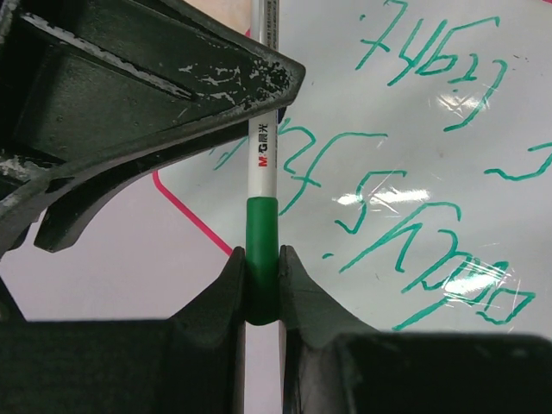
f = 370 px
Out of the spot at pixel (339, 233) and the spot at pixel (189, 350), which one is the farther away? The spot at pixel (339, 233).
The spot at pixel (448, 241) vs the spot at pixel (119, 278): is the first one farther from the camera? No.
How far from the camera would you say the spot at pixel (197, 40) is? 4.4 inches.
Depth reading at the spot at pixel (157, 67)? 4.3 inches.
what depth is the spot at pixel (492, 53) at 10.1 inches.
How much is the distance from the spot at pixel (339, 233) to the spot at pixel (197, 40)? 7.3 inches.
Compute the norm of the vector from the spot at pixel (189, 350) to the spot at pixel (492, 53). 11.6 inches.
